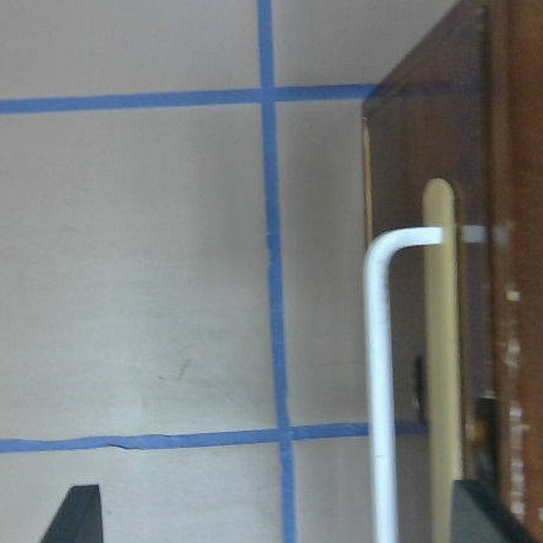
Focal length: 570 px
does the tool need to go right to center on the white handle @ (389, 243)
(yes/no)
Yes
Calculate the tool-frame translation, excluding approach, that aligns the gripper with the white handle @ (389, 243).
Shift 6.2 cm right and 6.6 cm up.
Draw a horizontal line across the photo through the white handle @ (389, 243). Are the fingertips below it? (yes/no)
Yes.
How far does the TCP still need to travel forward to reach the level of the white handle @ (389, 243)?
It's 11.7 cm.
